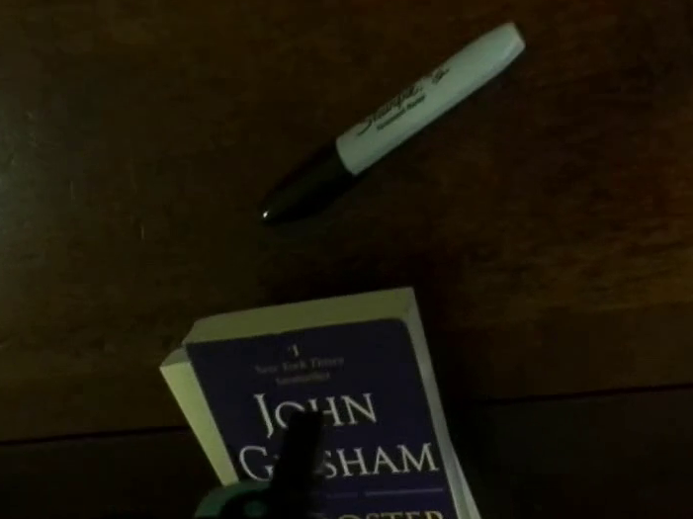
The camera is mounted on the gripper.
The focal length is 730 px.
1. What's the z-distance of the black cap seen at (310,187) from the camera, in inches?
12.8 in
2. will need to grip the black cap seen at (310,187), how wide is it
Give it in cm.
2.1 cm
